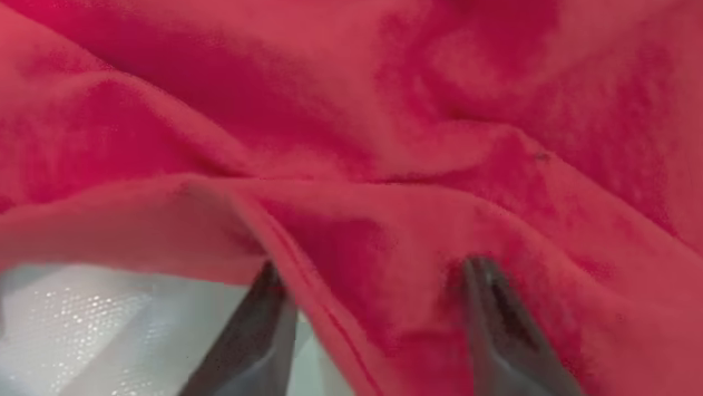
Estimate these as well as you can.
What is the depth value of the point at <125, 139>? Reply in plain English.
Close to 0.102 metres.
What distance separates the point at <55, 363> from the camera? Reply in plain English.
Close to 0.141 metres.
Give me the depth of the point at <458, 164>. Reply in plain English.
Close to 0.110 metres.
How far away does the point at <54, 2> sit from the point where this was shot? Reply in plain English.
Somewhere near 0.099 metres.
